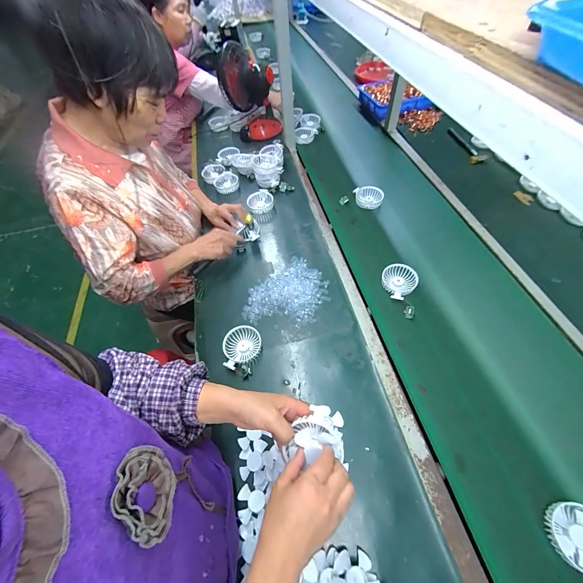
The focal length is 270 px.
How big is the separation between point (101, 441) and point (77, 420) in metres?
0.028

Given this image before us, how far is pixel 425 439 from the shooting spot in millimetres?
534

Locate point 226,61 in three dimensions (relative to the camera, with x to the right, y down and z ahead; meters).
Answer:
(-0.266, -0.937, 1.080)

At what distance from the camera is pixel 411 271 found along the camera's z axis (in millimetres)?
726

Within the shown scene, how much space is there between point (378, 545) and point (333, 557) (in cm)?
7.9

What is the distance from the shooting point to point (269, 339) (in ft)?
2.209

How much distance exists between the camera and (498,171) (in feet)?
3.209

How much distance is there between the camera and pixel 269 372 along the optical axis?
2.028ft

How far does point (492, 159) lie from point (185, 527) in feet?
4.442

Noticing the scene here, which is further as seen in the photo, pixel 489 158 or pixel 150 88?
pixel 489 158

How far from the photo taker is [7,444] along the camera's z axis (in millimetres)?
168

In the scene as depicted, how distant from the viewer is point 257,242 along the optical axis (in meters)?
0.869

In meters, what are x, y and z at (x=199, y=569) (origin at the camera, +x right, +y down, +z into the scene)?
(-0.096, 0.290, 0.277)

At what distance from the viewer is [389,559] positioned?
436 mm

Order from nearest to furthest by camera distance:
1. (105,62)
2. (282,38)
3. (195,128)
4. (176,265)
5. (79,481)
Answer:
(79,481) < (105,62) < (176,265) < (282,38) < (195,128)

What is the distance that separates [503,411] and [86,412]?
0.709m

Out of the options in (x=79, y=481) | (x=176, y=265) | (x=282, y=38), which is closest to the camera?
(x=79, y=481)

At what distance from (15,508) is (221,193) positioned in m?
0.996

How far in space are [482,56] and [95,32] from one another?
617 mm

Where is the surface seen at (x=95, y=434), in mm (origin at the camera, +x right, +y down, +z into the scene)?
(-170, 124, 229)

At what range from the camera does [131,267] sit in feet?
2.148

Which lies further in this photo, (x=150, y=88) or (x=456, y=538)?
(x=150, y=88)

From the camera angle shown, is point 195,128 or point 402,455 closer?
point 402,455
